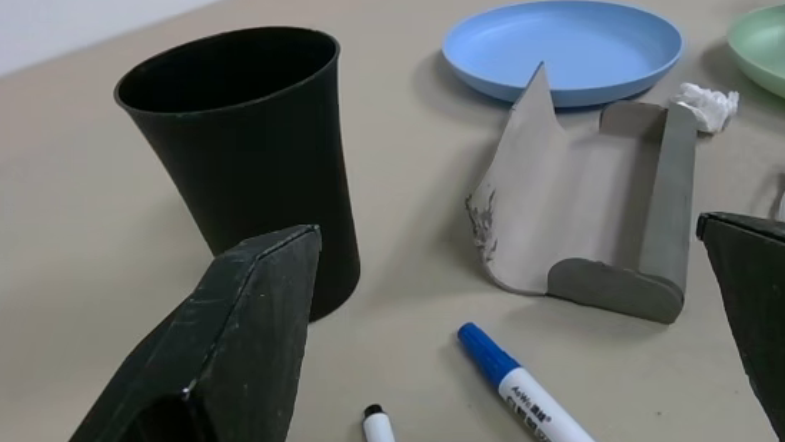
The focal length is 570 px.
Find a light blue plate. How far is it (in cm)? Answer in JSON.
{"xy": [604, 52], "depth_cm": 49.0}
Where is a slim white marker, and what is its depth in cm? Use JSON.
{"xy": [378, 431], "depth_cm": 21.4}
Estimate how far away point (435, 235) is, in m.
0.313
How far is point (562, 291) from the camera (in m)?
0.266
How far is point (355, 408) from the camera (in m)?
0.229
